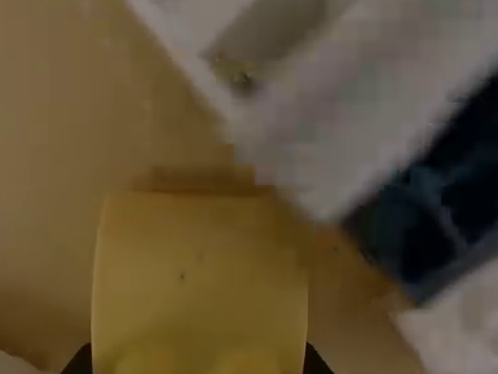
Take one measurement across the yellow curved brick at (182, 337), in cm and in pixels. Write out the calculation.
True size ≈ 3.2 cm
Edges: (91, 337), (307, 337)
Apparent size = 307 - 91 = 216 px
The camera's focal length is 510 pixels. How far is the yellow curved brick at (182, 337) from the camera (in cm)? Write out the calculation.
Depth = focal length * true size / apparent size = 510 * 3.2 / 216 = 7.6 cm
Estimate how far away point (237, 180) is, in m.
0.09
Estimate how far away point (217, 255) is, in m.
0.08
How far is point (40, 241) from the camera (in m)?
0.10
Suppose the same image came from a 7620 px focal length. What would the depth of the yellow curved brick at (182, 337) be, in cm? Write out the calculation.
Depth = focal length * true size / apparent size = 7620 * 3.2 / 216 = 112.9 cm
